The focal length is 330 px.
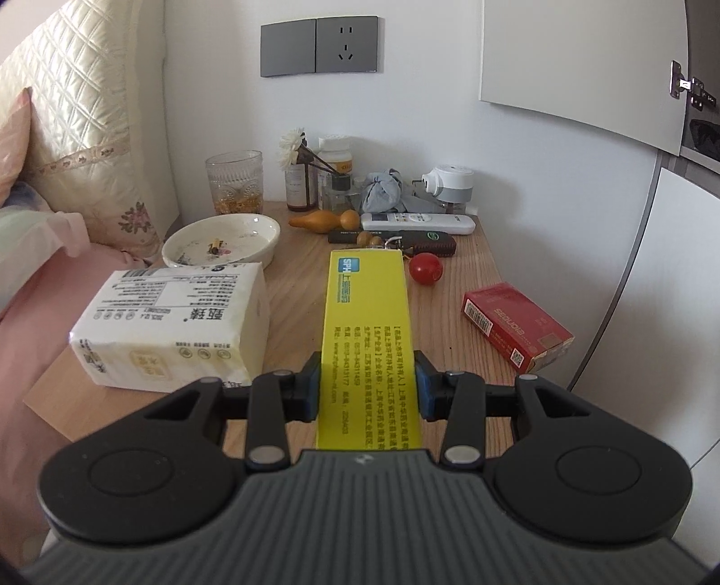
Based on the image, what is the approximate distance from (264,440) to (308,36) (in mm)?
490

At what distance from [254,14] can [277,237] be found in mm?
354

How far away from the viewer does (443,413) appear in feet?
0.315

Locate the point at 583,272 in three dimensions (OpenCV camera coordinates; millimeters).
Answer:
(382, -7, 499)

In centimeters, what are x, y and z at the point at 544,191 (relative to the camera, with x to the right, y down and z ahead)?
(27.0, -12.9, 44.3)

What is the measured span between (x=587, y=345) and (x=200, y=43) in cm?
90.8

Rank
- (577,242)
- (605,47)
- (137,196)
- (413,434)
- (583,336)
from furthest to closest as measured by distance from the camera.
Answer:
(583,336) → (577,242) → (137,196) → (605,47) → (413,434)

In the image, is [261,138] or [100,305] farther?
[261,138]

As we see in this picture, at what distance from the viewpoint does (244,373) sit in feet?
0.586

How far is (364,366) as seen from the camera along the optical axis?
0.120 metres

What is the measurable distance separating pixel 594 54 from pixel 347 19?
34.5 cm

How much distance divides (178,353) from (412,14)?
463 millimetres

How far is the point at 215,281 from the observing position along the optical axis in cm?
20.7

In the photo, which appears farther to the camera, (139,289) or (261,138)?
(261,138)

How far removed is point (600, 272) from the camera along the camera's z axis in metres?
0.492

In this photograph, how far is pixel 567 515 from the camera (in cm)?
3.6

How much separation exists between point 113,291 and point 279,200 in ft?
1.144

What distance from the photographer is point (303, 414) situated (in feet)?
0.299

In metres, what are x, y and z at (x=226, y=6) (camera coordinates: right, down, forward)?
(-0.213, -0.412, 0.354)

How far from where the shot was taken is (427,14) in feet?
1.118

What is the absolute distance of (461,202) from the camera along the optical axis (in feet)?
1.406

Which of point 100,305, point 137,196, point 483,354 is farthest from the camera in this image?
point 137,196
